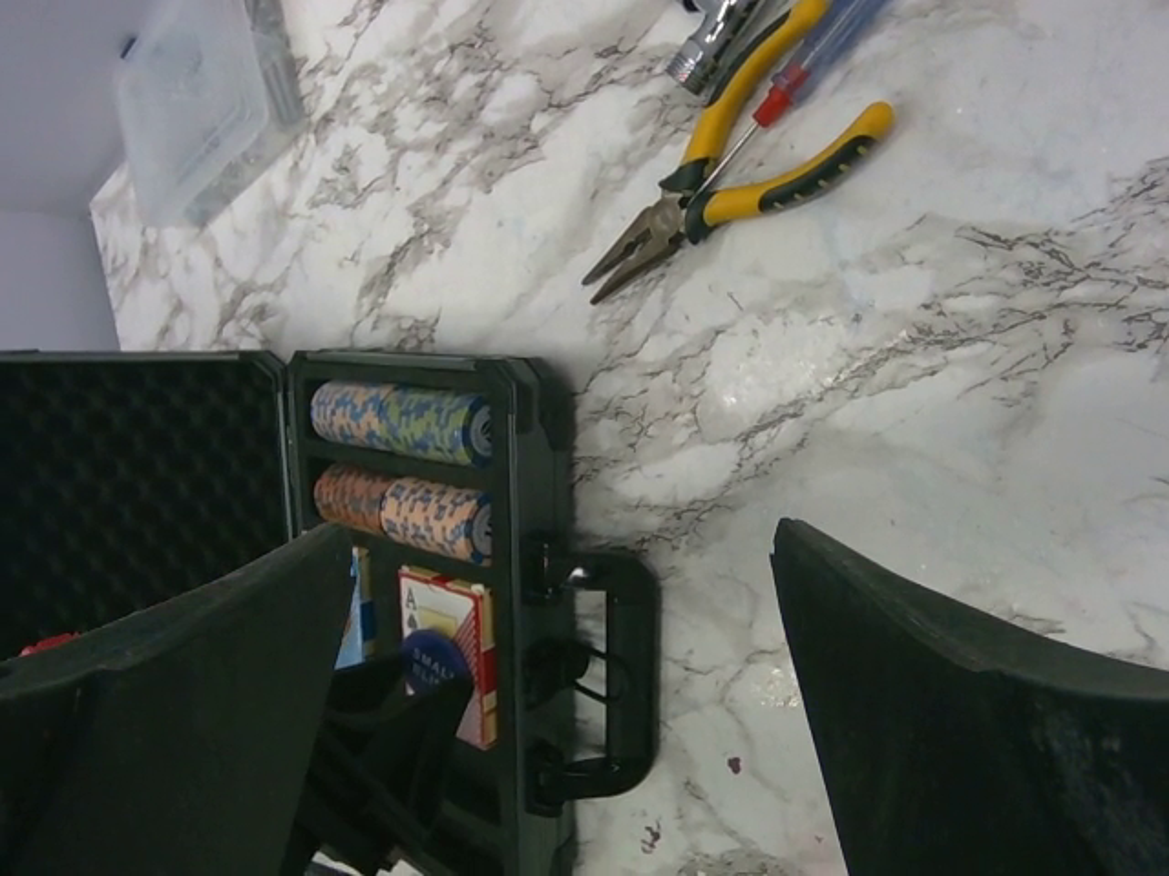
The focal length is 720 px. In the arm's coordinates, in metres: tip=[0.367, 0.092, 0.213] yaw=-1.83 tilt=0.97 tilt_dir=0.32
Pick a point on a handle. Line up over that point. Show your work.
Handle: at (716, 208)
Where the gripper would land: (869, 445)
Error right in the image ≈ -0.063 m
Error up in the image ≈ 0.103 m
Image right, in the arm's axes = (cos(yaw), sin(yaw)) = (cos(-1.83), sin(-1.83)) = (-0.256, -0.967)
Image up, in the arm's axes = (-sin(yaw), cos(yaw)) = (0.967, -0.256)
Move = error right * image right + error up * image up = -0.063 * (-0.256, -0.967) + 0.103 * (0.967, -0.256) = (0.116, 0.035) m
Target = tip + move = (0.367, 0.092) + (0.116, 0.035) = (0.483, 0.127) m
Length of the move = sqrt(0.116^2 + 0.035^2) = 0.121 m
Lined up to begin with (within 0.02 m)? 0.121 >= 0.02, so no
